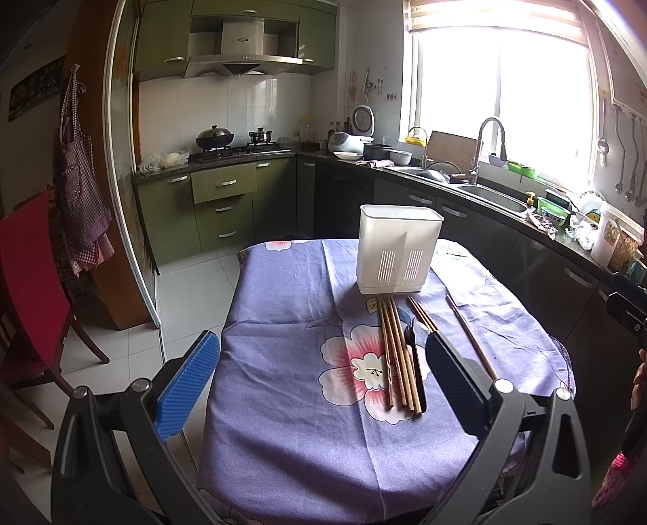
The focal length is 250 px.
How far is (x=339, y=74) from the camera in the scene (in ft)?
5.874

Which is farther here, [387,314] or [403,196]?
[403,196]

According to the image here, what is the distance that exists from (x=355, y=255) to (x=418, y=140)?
4.658 ft

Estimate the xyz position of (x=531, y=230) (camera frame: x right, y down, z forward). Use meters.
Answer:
(0.765, -0.123, 0.659)

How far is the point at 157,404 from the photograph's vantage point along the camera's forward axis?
60mm

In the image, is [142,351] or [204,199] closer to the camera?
[142,351]

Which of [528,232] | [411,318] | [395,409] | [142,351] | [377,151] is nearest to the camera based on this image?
[395,409]

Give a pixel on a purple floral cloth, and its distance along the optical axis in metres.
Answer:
(283, 323), 0.393 metres

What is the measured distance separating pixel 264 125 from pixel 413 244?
7.427 ft

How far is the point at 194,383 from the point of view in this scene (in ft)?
0.280

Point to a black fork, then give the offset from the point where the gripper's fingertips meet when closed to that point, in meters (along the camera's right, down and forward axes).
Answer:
[415, 355], offset (0.139, 0.101, 0.203)

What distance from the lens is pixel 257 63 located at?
4.791ft

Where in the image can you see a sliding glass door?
(121,202)

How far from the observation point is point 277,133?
222.5cm

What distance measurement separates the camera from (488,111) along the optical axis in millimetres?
1109

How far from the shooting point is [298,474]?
19.0cm

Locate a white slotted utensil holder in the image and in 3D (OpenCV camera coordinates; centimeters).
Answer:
(398, 250), at (13.4, -2.3, 41.5)

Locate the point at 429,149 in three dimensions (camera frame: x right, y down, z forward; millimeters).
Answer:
(726, -773, 1433)

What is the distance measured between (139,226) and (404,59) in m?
2.265

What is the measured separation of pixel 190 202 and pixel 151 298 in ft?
2.409

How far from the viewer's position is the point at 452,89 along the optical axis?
1.250 metres
